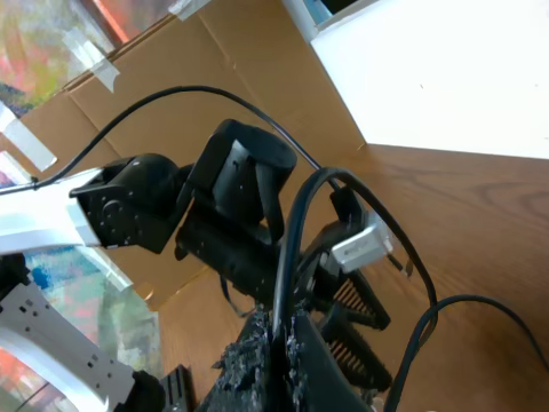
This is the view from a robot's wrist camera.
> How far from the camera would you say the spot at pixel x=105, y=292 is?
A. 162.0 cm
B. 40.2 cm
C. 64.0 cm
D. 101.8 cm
D
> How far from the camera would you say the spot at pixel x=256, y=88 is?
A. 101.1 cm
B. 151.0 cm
A
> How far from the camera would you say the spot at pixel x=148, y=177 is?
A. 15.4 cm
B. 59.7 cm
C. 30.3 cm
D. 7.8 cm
C
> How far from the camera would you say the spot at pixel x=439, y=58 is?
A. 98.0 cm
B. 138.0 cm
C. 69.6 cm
C
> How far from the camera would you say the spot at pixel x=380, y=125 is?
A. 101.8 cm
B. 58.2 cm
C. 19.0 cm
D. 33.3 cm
A
